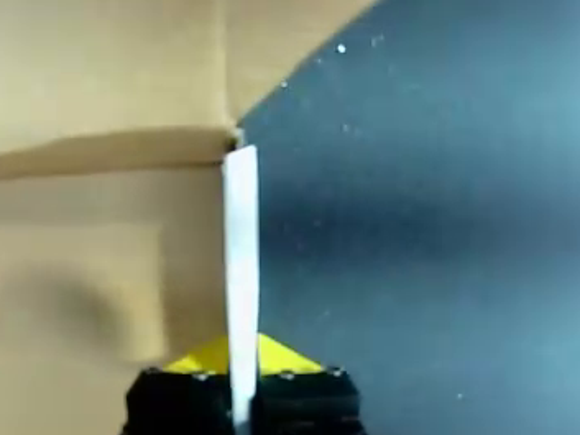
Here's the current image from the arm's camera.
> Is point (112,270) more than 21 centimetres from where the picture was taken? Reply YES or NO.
NO
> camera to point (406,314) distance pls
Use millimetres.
~117 millimetres
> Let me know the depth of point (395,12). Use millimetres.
~101 millimetres
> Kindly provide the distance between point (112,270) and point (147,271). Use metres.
~0.012 metres
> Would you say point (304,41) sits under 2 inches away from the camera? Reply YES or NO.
NO
